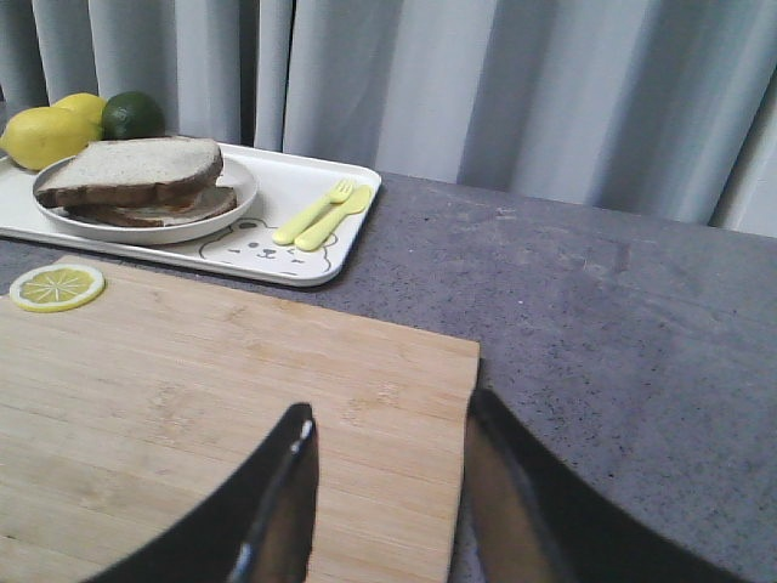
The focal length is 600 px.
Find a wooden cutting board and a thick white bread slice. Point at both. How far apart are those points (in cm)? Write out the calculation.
Wooden cutting board: at (139, 394), depth ≈ 34.9 cm
Thick white bread slice: at (152, 170), depth ≈ 52.4 cm
Offset in the image plane ≈ 17.2 cm
Depth offset = 52.4 − 34.9 = 17.5 cm
Total distance = √(offset in the image plane² + depth offset²) = √(17.2² + 17.5²) = 24.5 cm
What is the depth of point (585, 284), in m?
0.549
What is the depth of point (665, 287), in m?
0.563
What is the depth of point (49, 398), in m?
0.339
